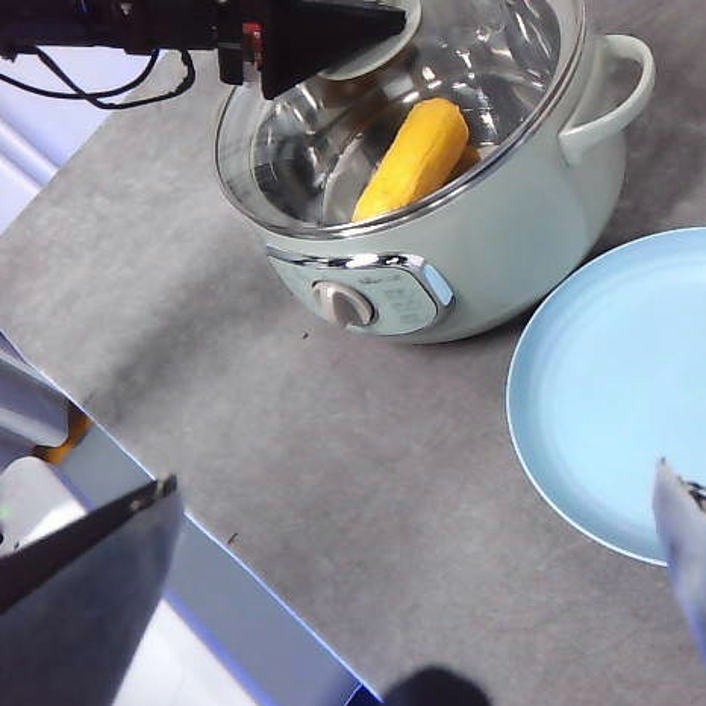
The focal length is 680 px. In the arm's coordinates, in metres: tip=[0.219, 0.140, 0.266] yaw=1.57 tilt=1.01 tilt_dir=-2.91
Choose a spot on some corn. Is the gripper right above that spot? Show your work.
Corn: pixel (409, 159)
Going straight down, the gripper lands at: (601, 695)
Gap right in the picture ~ -0.068 m
Gap up in the picture ~ 0.306 m
Picture right, in the arm's axes = (cos(yaw), sin(yaw)) = (cos(1.57), sin(1.57)) = (0.001, 1.000)
Picture up, in the arm's axes = (-sin(yaw), cos(yaw)) = (-1.000, 0.001)
Move = gap right * picture right + gap up * picture up = -0.068 * (0.001, 1.000) + 0.306 * (-1.000, 0.001) = (-0.306, -0.068) m
New position = tip + move = (0.219, 0.140) + (-0.306, -0.068) = (-0.087, 0.072) m
Length of the move = sqrt((-0.306)**2 + (-0.068)**2) = 0.313 m
Lined up (within 0.02 m)? 0.313 >= 0.02, so no
